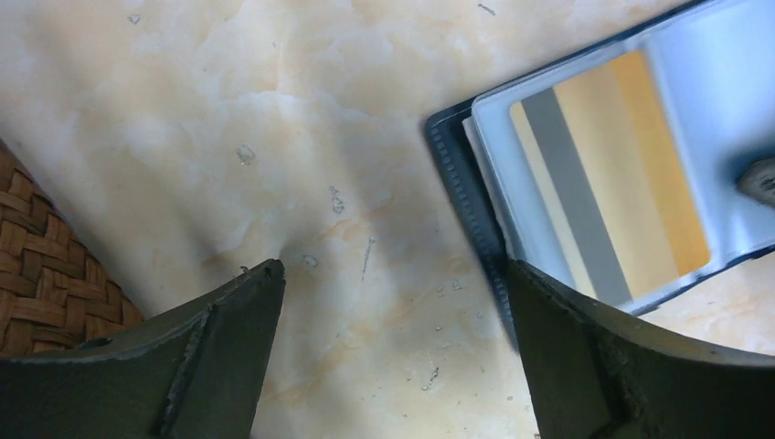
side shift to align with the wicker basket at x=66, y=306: left 105 millimeters
